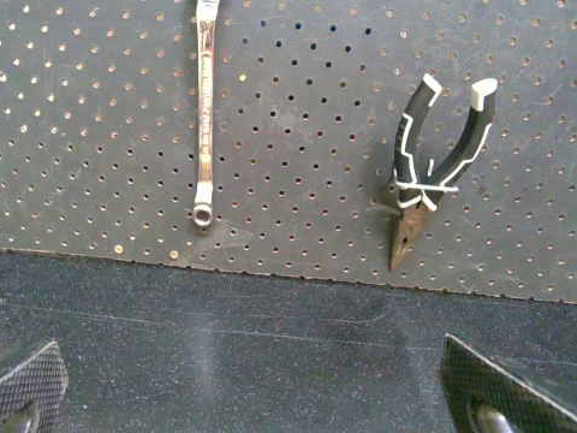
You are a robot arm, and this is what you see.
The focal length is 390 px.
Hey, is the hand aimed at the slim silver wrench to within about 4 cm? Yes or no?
no
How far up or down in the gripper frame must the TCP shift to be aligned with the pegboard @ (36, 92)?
2.4 cm up
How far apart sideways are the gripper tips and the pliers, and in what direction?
11.9 cm to the right
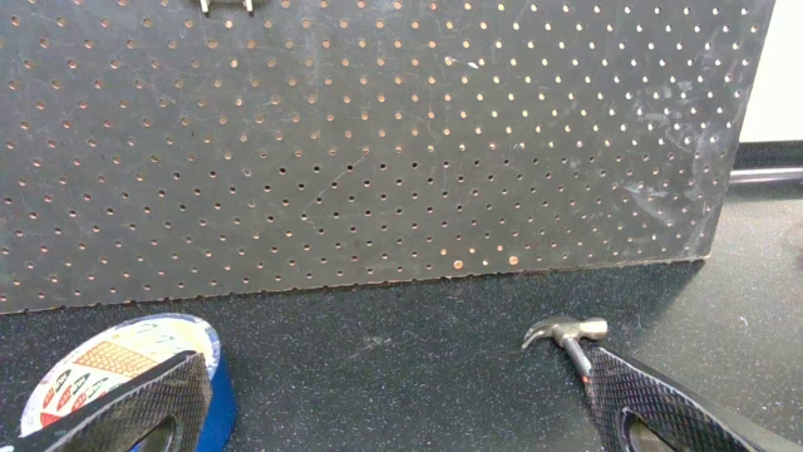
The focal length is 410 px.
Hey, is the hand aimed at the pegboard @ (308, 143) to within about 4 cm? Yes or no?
no
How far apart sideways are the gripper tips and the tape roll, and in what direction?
15.3 cm to the left
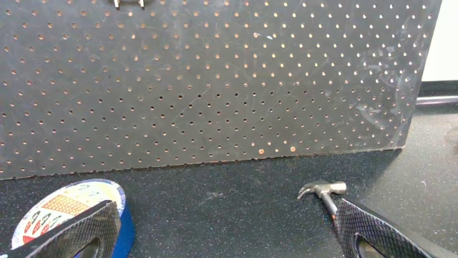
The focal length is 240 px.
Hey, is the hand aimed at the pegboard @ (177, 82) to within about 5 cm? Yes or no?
no
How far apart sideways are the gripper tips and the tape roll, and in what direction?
15.4 cm to the left
